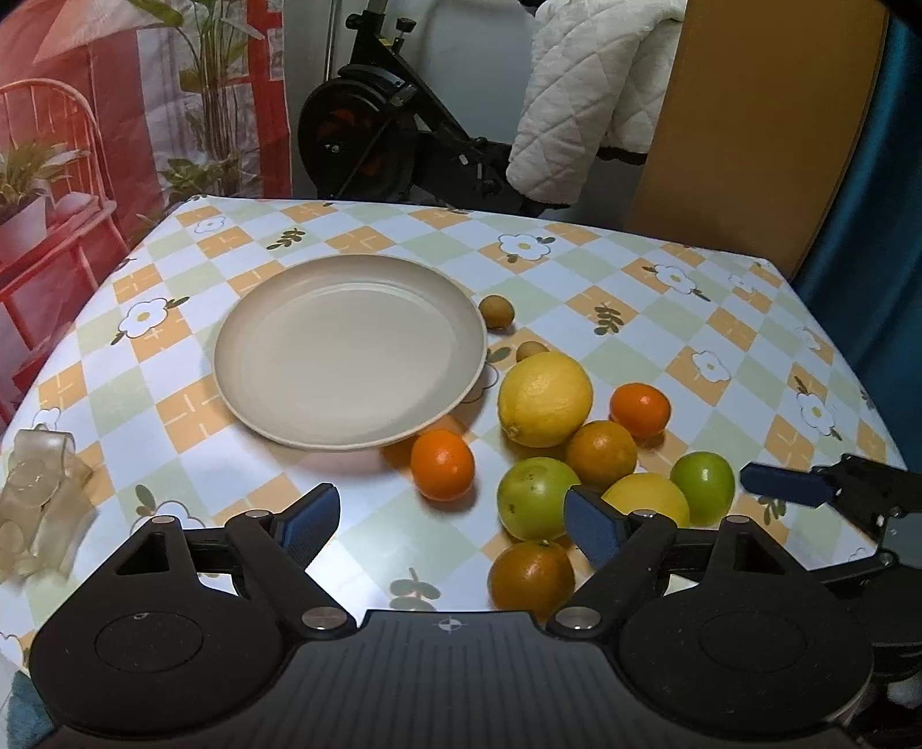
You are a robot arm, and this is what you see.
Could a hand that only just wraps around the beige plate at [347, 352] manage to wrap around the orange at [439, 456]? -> yes
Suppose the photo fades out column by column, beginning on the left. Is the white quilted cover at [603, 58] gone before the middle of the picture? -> no
